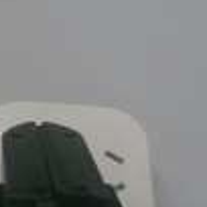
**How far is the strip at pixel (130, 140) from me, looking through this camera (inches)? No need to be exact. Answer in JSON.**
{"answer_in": 7}

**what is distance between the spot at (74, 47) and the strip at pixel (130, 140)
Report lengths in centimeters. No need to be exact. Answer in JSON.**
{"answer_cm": 9}

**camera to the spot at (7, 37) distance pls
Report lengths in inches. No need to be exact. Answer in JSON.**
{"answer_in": 10}

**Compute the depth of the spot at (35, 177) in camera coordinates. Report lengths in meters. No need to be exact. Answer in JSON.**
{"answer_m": 0.08}

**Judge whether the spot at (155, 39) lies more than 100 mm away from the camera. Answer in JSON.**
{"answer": true}

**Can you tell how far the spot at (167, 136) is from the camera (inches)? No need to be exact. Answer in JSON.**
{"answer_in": 9}

